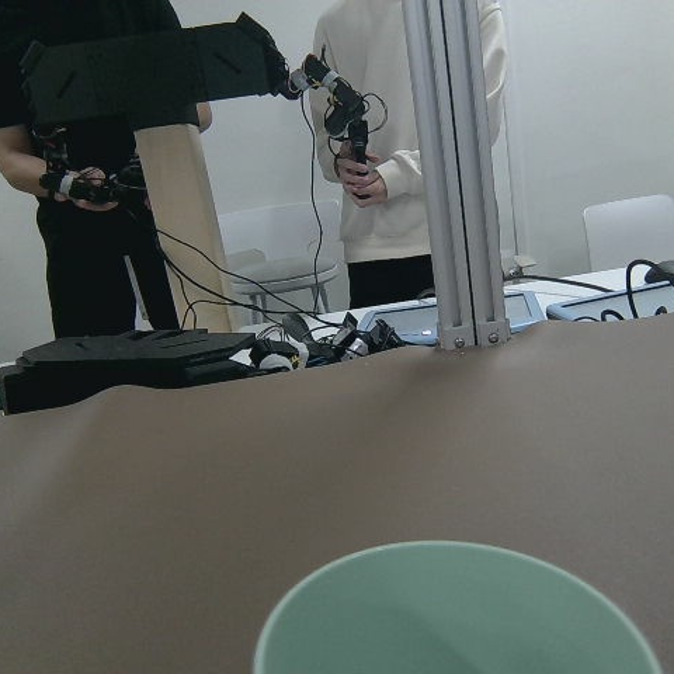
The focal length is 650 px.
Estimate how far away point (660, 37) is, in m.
2.38
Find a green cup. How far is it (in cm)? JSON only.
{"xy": [375, 621], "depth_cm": 20.3}
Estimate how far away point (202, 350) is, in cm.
68.3
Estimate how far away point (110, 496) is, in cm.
43.4
